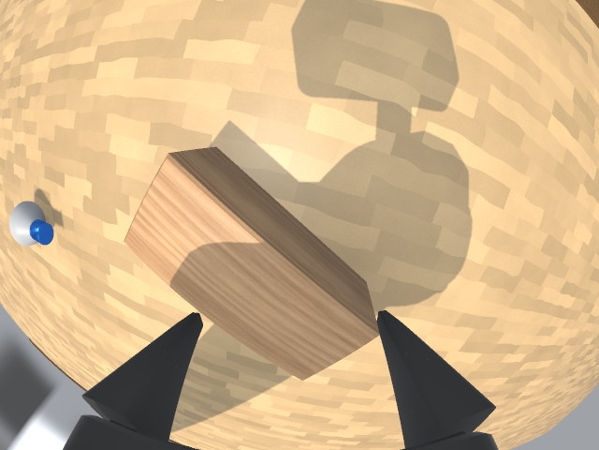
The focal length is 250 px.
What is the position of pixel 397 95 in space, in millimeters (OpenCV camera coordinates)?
(41, -54, 88)

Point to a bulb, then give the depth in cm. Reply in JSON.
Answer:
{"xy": [30, 225], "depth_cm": 10.4}

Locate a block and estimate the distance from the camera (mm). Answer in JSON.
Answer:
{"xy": [250, 264], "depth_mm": 75}

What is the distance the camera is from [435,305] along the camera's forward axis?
120mm

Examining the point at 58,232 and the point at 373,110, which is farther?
the point at 58,232

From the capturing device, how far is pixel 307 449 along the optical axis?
20.4 centimetres

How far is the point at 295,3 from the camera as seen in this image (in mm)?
77

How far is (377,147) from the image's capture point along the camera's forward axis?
96 millimetres

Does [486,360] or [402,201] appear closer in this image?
[402,201]

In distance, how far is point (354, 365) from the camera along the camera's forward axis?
0.461ft

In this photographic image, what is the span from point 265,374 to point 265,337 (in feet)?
0.304

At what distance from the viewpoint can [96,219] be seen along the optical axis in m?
0.123

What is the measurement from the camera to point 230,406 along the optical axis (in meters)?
0.176

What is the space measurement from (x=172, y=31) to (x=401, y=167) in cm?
12.8

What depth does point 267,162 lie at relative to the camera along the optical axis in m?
0.103

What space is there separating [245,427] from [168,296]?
17.9 centimetres

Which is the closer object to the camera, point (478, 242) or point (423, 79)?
point (423, 79)

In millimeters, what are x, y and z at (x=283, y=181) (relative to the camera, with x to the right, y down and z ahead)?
(-7, -19, 105)
